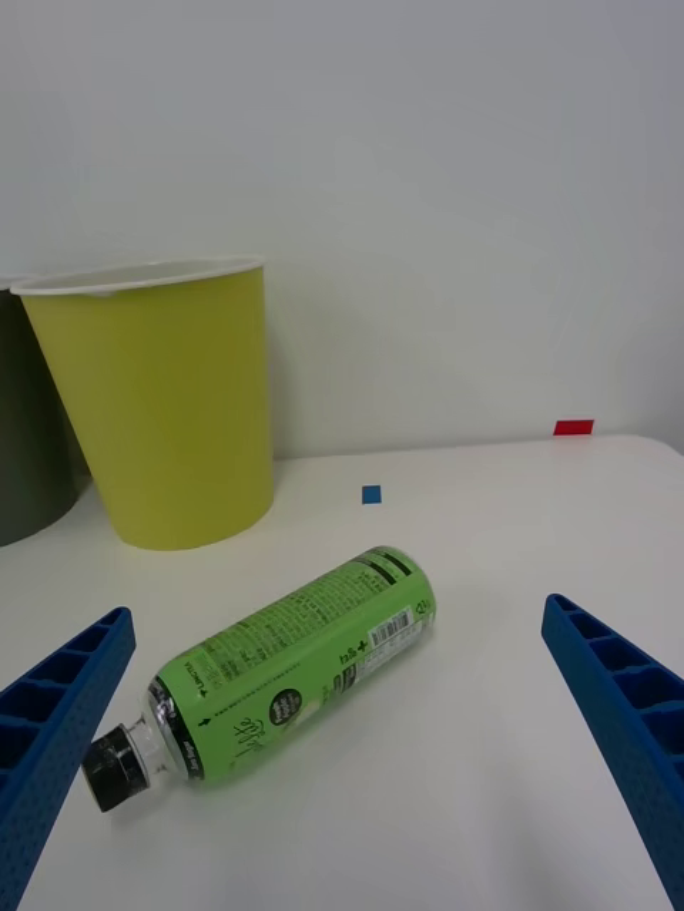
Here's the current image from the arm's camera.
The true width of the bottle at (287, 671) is 62 mm.
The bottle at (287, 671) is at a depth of 288 mm.
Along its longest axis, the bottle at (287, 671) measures 207 mm.
